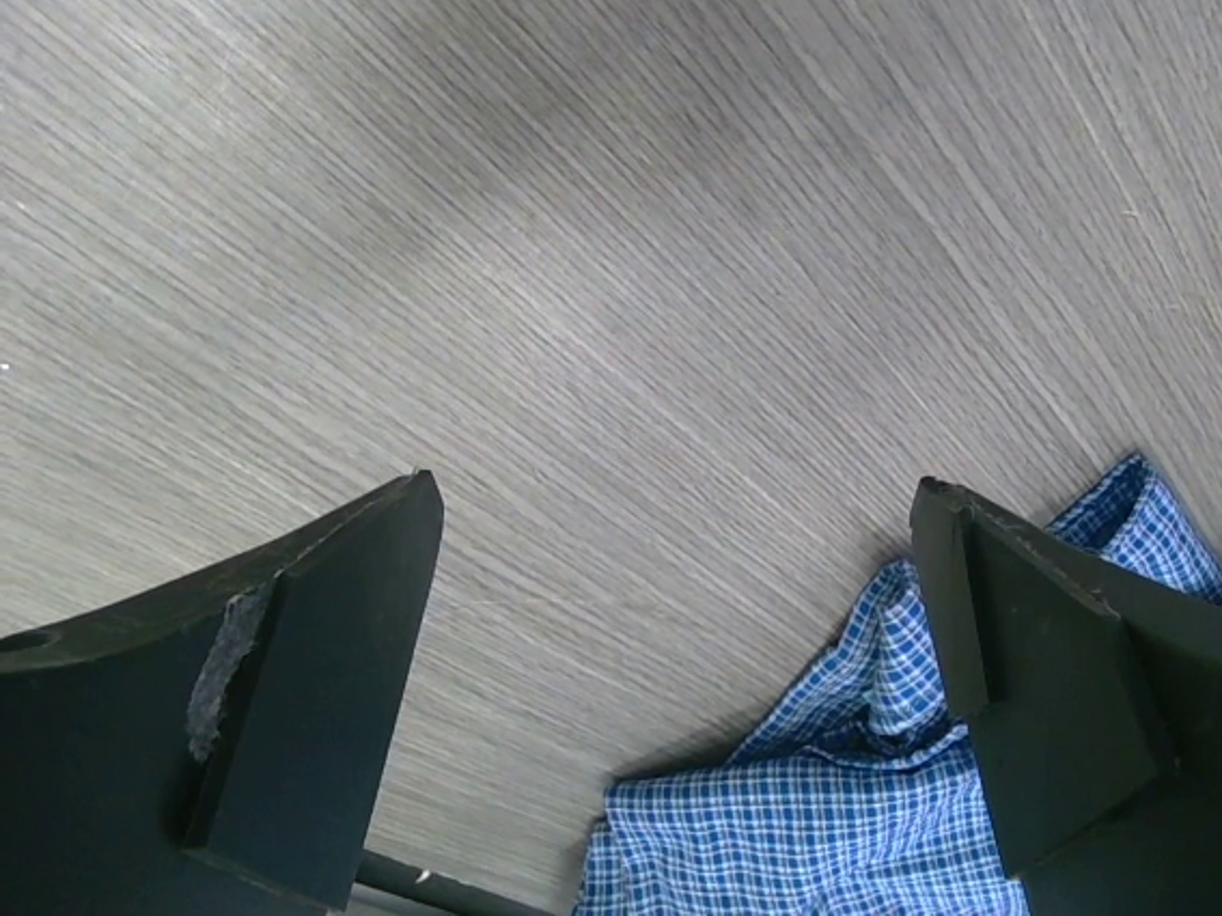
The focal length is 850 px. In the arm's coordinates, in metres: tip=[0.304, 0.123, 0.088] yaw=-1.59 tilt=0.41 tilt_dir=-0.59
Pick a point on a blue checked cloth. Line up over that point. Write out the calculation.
Blue checked cloth: at (845, 809)
Going straight down, the gripper lands at: (614, 320)
Error right in the image ≈ 0.066 m
Error up in the image ≈ -0.171 m
Image right, in the arm's axes = (cos(yaw), sin(yaw)) = (cos(-1.59), sin(-1.59)) = (-0.019, -1.000)
Image up, in the arm's axes = (-sin(yaw), cos(yaw)) = (1.000, -0.019)
Move = error right × image right + error up × image up = 0.066 × (-0.019, -1.000) + (-0.171) × (1.000, -0.019) = (-0.172, -0.063) m
Goal = tip + move = (0.304, 0.123) + (-0.172, -0.063) = (0.132, 0.060) m
Distance to move = √((-0.172)² + (-0.063)²) = 0.183 m
Already lined up (within 0.02 m)? 0.183 ≥ 0.02, so no
